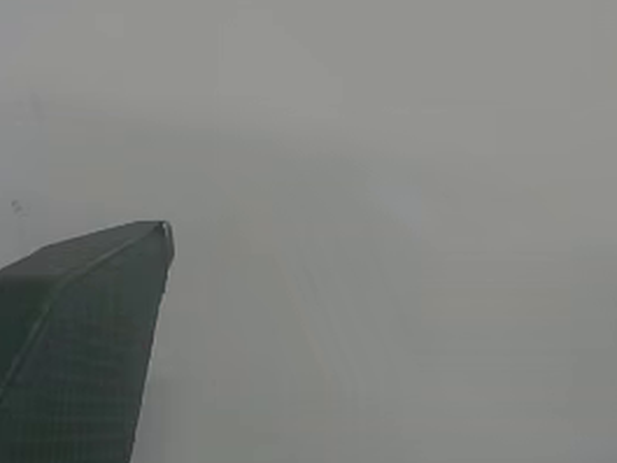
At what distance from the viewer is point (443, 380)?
107 mm

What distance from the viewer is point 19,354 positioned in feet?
0.23

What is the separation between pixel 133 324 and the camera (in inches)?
3.61

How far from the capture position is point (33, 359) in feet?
0.23

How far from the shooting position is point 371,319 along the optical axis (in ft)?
0.37

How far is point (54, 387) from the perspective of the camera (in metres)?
0.07

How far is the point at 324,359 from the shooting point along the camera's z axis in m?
0.11
